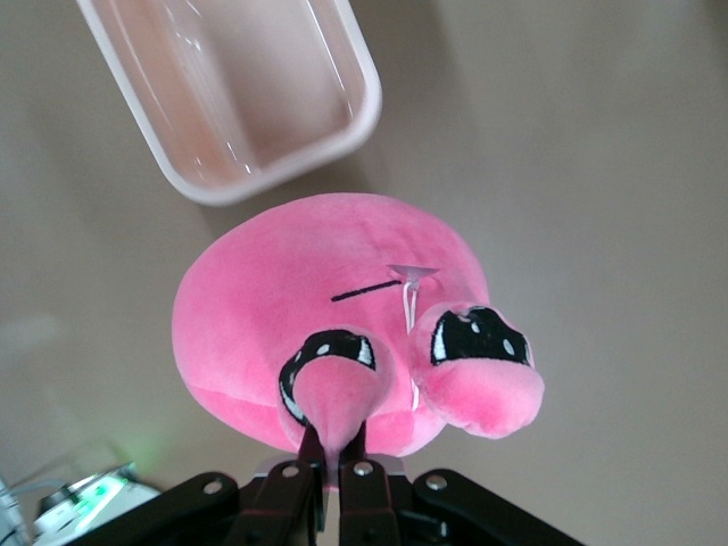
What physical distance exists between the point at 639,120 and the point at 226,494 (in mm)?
630

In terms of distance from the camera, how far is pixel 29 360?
64.3 centimetres

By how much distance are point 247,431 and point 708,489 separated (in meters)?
0.719

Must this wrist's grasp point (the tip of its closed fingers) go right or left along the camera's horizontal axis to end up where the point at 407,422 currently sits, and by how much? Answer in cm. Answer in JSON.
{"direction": "right", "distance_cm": 3.1}

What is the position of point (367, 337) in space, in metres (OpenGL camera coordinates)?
(0.001, -0.027, -0.194)

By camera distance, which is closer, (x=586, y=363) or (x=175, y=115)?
(x=175, y=115)

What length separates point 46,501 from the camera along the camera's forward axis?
676mm

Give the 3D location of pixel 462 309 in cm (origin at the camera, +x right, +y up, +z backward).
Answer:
(4.6, -1.7, -21.0)

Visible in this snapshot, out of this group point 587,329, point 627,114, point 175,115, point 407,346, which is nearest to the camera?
point 407,346

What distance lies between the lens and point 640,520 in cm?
64.7

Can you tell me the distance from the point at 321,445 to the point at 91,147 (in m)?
0.610

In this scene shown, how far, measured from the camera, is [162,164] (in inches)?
17.21

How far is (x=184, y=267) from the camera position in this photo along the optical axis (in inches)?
23.85

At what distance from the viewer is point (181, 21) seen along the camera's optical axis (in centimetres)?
54.3

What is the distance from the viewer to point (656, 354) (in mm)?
601

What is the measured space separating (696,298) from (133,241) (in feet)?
2.517

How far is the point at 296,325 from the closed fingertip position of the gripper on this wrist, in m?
0.085

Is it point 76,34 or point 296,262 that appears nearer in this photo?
point 296,262

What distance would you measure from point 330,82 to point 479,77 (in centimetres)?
18.6

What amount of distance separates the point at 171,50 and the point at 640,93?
1.917 feet

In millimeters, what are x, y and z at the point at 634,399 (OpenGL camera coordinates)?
(377, -176, -614)

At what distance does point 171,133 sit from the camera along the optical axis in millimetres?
469

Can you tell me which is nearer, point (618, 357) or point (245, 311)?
point (245, 311)

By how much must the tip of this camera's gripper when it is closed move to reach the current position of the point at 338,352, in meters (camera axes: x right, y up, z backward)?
(-0.001, 0.028, -0.016)

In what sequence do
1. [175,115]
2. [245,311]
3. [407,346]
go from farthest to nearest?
[175,115] > [245,311] > [407,346]

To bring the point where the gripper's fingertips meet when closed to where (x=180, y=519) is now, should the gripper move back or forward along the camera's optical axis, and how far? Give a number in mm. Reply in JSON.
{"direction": "back", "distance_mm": 66}

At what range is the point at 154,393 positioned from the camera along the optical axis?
25.33 inches
